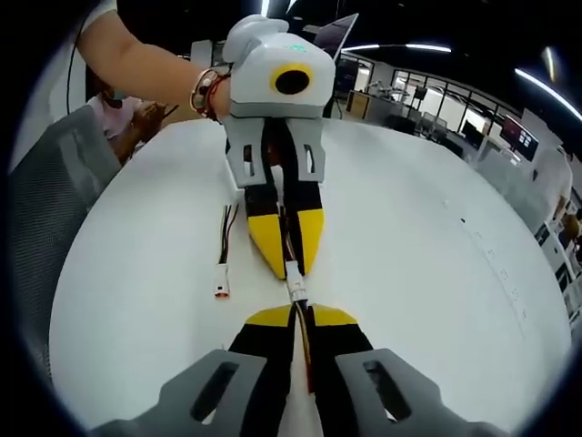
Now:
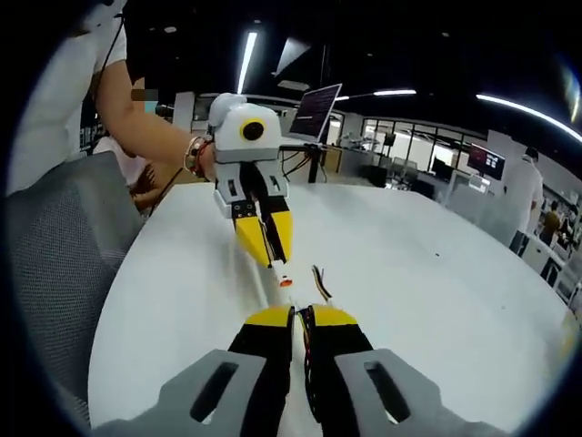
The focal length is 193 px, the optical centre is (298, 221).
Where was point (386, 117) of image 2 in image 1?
[418, 72]
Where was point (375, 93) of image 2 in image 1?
[407, 45]
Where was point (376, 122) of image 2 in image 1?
[407, 74]
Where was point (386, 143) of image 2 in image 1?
[416, 96]
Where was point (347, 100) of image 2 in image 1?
[378, 49]
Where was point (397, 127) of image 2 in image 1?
[429, 83]
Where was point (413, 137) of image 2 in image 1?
[445, 96]
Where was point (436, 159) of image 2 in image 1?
[467, 123]
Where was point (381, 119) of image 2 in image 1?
[413, 72]
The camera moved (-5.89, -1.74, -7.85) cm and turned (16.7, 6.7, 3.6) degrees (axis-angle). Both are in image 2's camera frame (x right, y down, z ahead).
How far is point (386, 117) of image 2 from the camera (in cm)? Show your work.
Match in image 1: (418, 72)
Lens distortion: too large to triangulate
Depth ≈ 515.1 cm
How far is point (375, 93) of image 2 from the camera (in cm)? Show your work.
Match in image 1: (407, 45)
Lens distortion: too large to triangulate
Depth ≈ 399.3 cm
